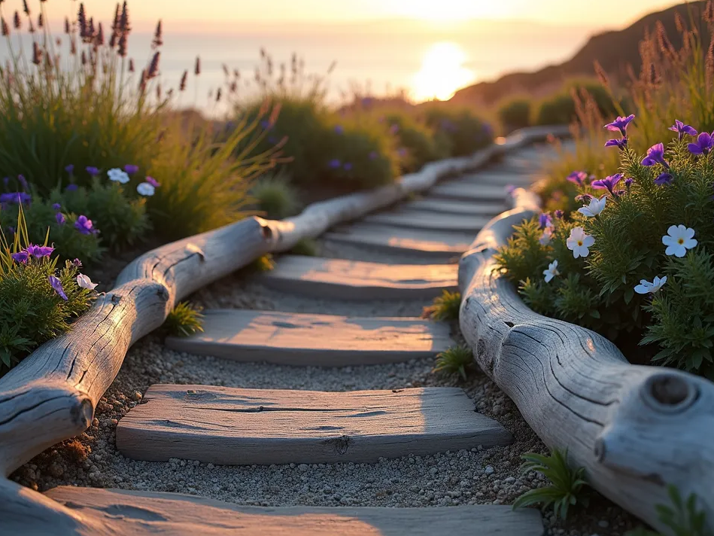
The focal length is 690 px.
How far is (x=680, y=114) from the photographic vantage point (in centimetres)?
449

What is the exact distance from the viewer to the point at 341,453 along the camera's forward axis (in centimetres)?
285

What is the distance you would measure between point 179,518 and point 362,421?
967mm

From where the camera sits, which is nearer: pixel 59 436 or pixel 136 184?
pixel 59 436

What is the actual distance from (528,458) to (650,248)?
1074mm

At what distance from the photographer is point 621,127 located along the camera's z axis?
2883 millimetres

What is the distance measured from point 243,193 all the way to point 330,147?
7.41ft

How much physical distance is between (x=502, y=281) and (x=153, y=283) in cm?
188

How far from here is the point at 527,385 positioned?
108 inches

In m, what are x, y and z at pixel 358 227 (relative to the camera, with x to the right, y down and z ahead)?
(0.02, -0.41, 7.01)

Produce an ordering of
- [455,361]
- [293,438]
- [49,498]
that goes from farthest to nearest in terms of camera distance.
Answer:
[455,361], [293,438], [49,498]

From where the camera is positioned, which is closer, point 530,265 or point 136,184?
point 530,265

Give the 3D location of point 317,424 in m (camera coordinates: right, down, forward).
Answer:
(-0.17, 0.68, 2.98)

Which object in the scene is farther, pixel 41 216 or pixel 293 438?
pixel 41 216

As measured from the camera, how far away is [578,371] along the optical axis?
94.5 inches

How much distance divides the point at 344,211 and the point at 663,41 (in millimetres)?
3365

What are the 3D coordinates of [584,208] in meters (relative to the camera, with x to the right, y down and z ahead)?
(0.94, -0.24, 2.85)

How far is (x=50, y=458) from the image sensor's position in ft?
8.37

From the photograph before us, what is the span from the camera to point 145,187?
4.35m

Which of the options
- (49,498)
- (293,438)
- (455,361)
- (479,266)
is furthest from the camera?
(479,266)

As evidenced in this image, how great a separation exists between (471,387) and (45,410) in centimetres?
197

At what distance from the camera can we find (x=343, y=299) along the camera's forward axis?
198 inches

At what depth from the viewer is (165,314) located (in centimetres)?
369
